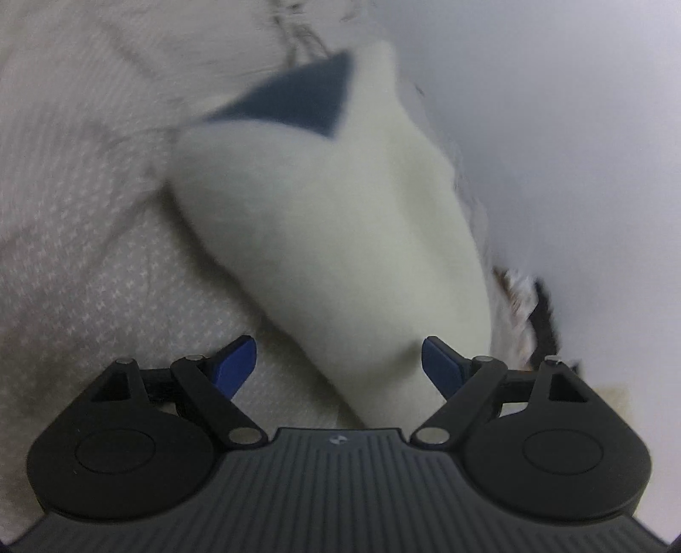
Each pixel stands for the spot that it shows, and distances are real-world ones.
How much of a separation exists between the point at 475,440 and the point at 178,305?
136 mm

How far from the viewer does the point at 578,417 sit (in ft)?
0.18

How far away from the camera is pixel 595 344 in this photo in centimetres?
120.1

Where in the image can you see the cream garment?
[324, 238]

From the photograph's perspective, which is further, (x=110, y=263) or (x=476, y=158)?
(x=476, y=158)

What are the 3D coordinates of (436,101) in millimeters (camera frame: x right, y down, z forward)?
(381, -662, 1104)

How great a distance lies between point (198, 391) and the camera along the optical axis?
78 mm

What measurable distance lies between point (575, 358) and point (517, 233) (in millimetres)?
717

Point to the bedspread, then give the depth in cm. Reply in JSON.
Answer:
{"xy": [77, 255], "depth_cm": 10.2}

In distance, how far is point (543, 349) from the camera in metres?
1.22

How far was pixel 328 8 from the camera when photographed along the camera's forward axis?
0.35 metres

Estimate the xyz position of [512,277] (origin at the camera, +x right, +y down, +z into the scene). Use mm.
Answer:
(758, 40, 1261)

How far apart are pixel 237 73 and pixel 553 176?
128.6cm

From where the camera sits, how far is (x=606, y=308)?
3.822 ft

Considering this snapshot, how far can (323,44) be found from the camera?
0.29m

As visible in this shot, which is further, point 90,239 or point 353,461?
point 90,239

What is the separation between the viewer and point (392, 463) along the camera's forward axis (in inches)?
2.08

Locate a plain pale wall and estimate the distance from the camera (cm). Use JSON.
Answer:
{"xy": [553, 128], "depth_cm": 95.4}

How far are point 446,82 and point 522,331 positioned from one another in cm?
103.4

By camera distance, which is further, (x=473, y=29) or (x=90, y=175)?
(x=473, y=29)
